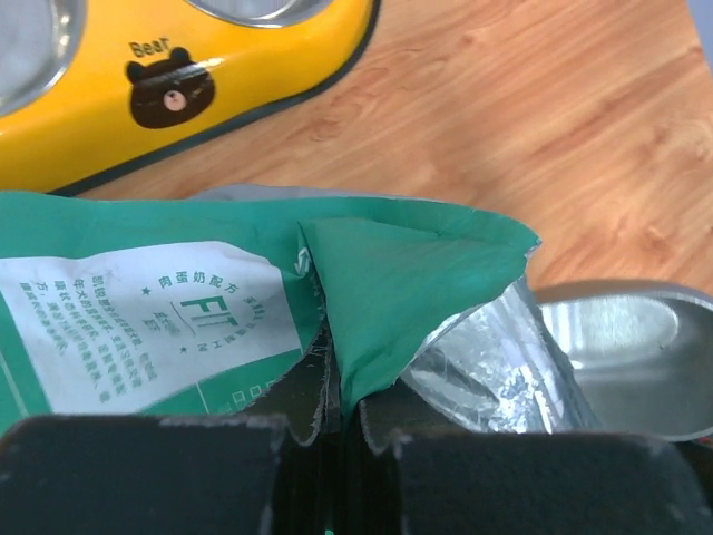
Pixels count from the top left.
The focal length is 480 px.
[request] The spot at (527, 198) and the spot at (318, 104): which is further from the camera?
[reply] the spot at (527, 198)
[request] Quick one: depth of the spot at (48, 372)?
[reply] 174 millimeters
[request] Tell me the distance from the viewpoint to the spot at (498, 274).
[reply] 132 millimeters
